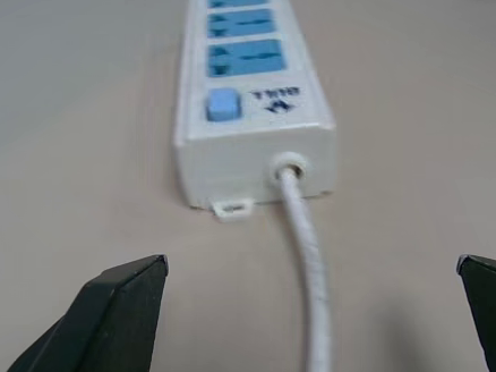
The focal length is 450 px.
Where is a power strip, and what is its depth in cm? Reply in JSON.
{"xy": [253, 111], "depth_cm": 16.1}
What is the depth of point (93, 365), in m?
0.064
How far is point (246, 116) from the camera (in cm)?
15.9
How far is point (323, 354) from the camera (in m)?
0.126
